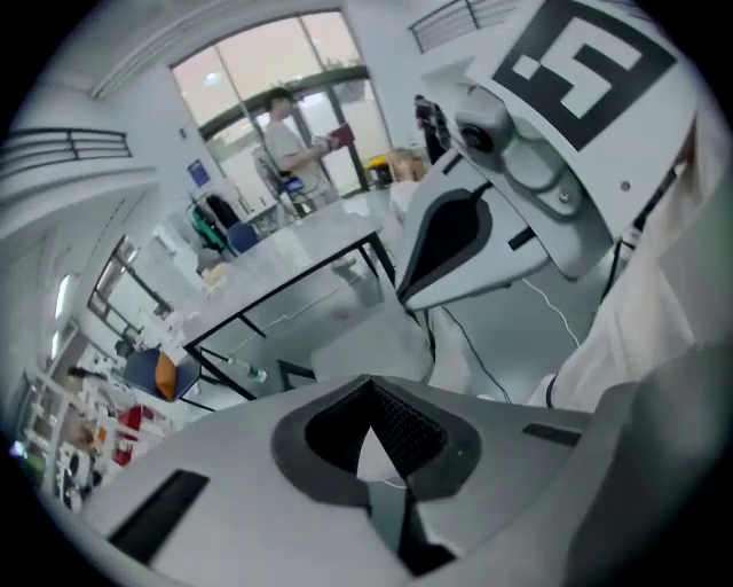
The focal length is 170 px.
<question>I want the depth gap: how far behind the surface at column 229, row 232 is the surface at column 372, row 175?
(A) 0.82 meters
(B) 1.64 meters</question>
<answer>(B) 1.64 meters</answer>
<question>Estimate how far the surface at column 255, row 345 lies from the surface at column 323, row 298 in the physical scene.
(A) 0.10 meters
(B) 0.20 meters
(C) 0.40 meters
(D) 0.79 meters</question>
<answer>(D) 0.79 meters</answer>
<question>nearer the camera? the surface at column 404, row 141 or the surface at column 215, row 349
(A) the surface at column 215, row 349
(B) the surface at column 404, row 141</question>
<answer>(A) the surface at column 215, row 349</answer>
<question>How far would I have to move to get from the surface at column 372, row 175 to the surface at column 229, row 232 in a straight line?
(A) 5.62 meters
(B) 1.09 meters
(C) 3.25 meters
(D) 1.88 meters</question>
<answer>(C) 3.25 meters</answer>
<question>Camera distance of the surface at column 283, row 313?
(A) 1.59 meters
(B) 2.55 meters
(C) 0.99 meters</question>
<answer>(A) 1.59 meters</answer>
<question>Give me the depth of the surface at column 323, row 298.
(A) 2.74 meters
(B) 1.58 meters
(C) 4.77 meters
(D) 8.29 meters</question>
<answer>(B) 1.58 meters</answer>
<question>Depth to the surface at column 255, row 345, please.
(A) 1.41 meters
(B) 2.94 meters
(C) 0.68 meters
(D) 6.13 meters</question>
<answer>(A) 1.41 meters</answer>
